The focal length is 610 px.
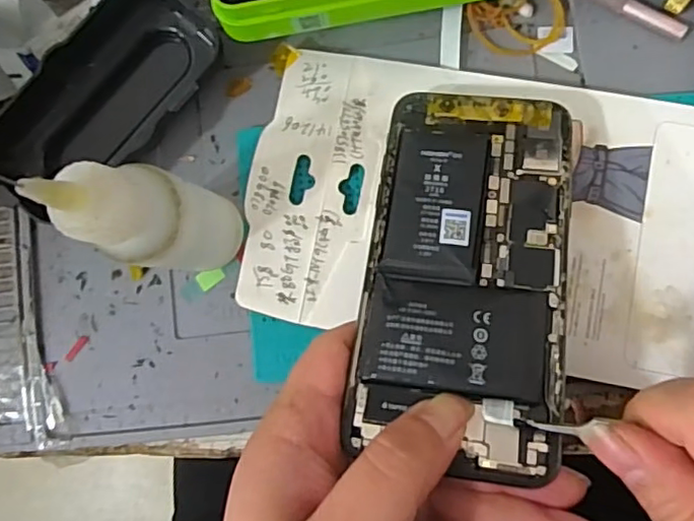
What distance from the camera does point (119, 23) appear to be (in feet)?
0.871

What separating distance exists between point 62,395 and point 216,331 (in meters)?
0.075

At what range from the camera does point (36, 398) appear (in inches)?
10.84

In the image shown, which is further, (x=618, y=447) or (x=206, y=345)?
(x=206, y=345)

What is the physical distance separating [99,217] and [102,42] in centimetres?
12.5

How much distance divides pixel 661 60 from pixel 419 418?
189mm

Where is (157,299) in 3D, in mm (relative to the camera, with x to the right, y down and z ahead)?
(-83, 17, 271)

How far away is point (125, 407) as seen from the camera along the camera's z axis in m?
0.271

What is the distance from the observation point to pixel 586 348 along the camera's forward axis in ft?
0.792

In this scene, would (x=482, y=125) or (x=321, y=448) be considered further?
(x=482, y=125)

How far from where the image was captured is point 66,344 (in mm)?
274

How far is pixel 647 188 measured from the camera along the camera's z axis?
0.806 feet

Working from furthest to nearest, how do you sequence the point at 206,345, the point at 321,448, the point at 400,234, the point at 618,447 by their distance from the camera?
the point at 206,345 → the point at 400,234 → the point at 321,448 → the point at 618,447

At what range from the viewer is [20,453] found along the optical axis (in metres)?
0.280

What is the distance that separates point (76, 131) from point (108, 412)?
12.7 cm

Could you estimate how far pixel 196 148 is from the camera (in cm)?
27.5

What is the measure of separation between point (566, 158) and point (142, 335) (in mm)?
192

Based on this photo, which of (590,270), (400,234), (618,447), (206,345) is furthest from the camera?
(206,345)

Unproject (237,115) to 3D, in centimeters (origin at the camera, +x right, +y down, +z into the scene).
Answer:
(-4.9, -6.5, 27.4)

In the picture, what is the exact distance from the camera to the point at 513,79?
0.261 meters

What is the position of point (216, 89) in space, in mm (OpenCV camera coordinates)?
(-59, -78, 277)

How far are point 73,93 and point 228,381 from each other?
5.65 inches

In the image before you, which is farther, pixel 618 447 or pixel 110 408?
pixel 110 408
